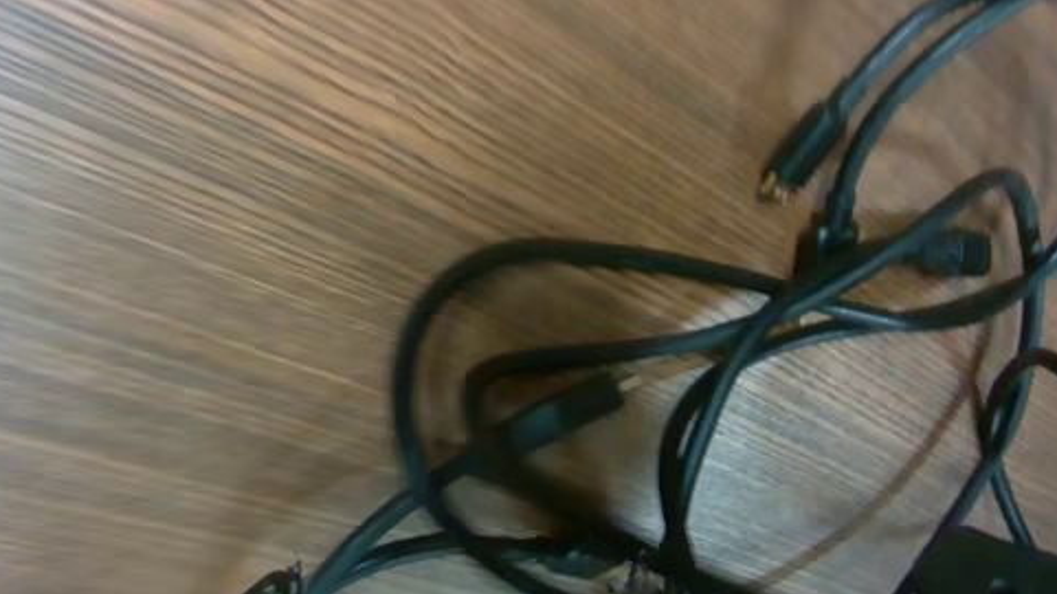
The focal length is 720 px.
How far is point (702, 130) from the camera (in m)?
0.19
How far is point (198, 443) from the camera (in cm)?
16.5
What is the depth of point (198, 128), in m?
0.15
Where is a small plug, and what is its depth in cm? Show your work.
Location: (809, 141)
Edges: (763, 201), (836, 110)
Size in pixels = sqrt((836 - 763)**2 + (201 - 110)**2) = 117 px
Physical size ~ 3.2 cm
Depth = focal length * physical size / size in pixels = 720 * 3.2 / 117 = 19.7 cm
